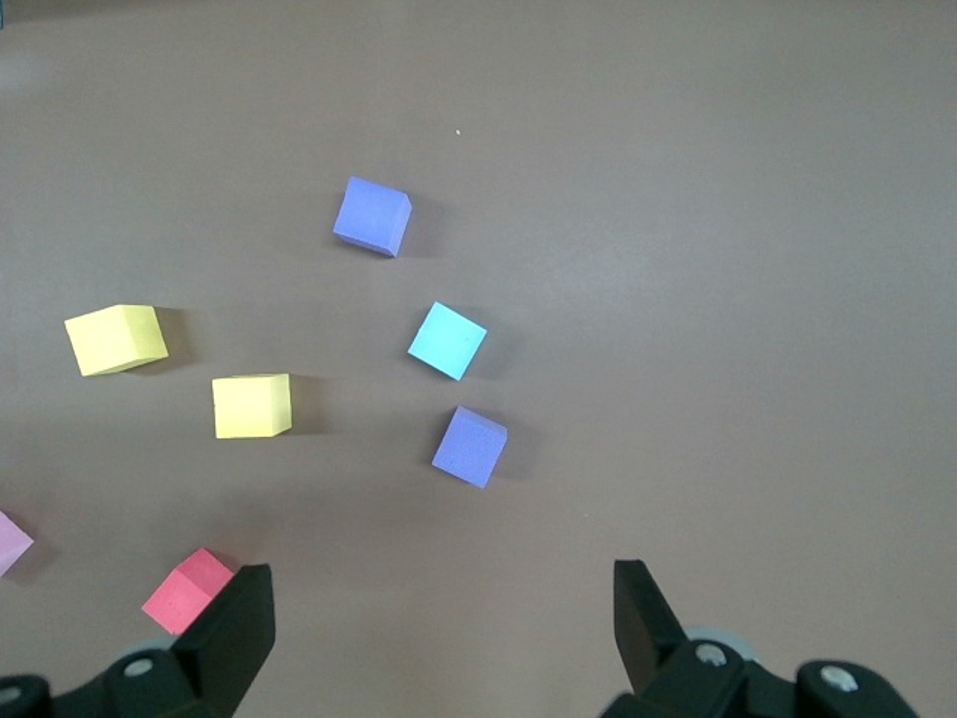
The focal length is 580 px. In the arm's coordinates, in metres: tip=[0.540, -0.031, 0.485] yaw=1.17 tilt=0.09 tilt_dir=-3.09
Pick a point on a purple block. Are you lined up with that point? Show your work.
Purple block: pixel (473, 442)
Going straight down, the gripper lands at: (485, 399)
Error right in the image ~ -0.012 m
Error up in the image ~ -0.039 m
Image right, in the arm's axes = (cos(yaw), sin(yaw)) = (cos(1.17), sin(1.17)) = (0.390, 0.921)
Image up, in the arm's axes = (-sin(yaw), cos(yaw)) = (-0.921, 0.390)
Move = error right * image right + error up * image up = -0.012 * (0.390, 0.921) + (-0.039) * (-0.921, 0.390) = (0.031, -0.026) m
Target = tip + move = (0.540, -0.031) + (0.031, -0.026) = (0.571, -0.057) m
Distance to move = sqrt(0.031**2 + (-0.026)**2) = 0.040 m
Lined up (within 0.02 m)? 0.040 >= 0.02, so no
